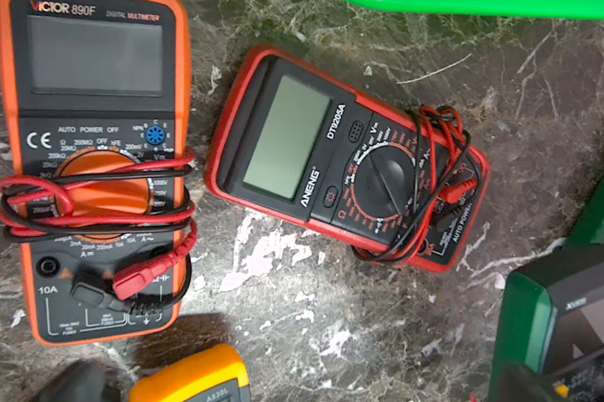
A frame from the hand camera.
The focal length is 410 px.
Toward the red multimeter at 318,156, the orange multimeter at 95,61 must move in the image in this vertical direction: down.
The orange multimeter at 95,61 is out of line with the gripper, and to fix that it must be moved in the image to the right.
Which way the orange multimeter at 95,61 moves to reach the red multimeter at 318,156, left or right in the image: right.
